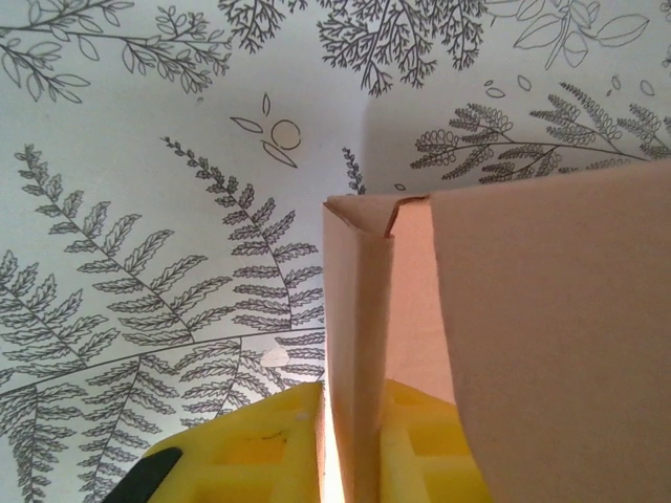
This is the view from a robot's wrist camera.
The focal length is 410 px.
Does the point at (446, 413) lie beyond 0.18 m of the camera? nope
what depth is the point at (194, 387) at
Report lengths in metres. around 0.105 m
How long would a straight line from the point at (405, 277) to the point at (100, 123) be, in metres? around 0.082 m
